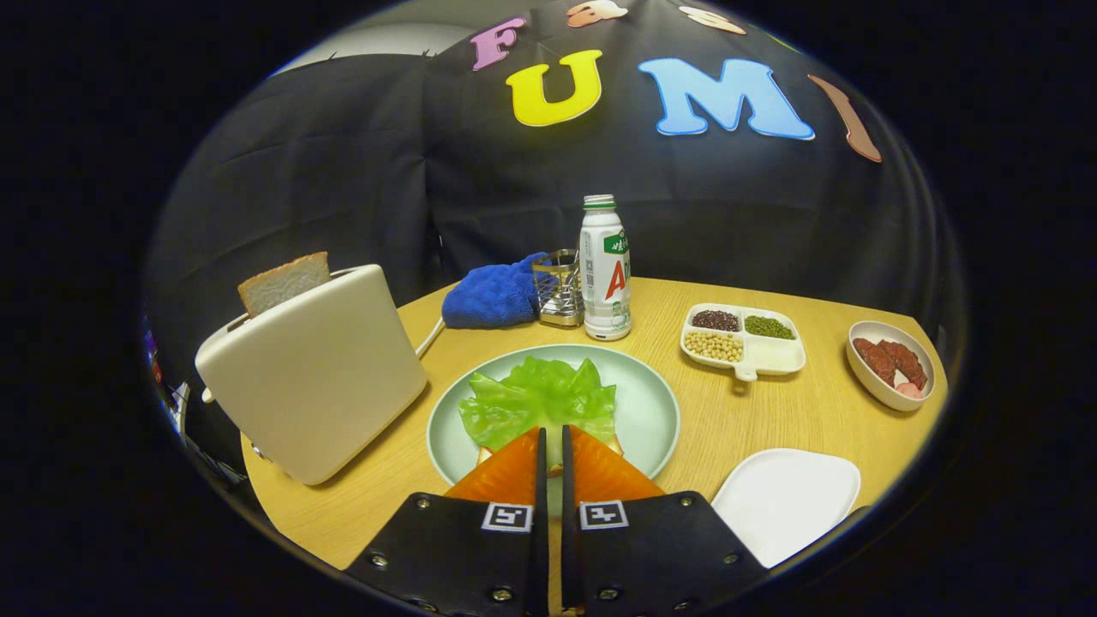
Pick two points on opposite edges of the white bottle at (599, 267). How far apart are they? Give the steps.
Real size ≈ 6.2 cm
Opposite edges: (579, 269), (630, 266)
Apparent size = √((630 - 579)² + (269 - 266)²) = 51 px
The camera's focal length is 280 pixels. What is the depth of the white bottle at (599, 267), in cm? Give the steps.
Distance from the camera = focal length × real size / apparent size = 280 × 6.2 / 51 = 34.0 cm
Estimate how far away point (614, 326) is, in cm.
36.2
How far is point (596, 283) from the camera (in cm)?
33.9
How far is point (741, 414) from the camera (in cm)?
20.2
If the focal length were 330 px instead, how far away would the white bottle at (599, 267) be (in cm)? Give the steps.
Distance from the camera = focal length × real size / apparent size = 330 × 6.2 / 51 = 40.1 cm
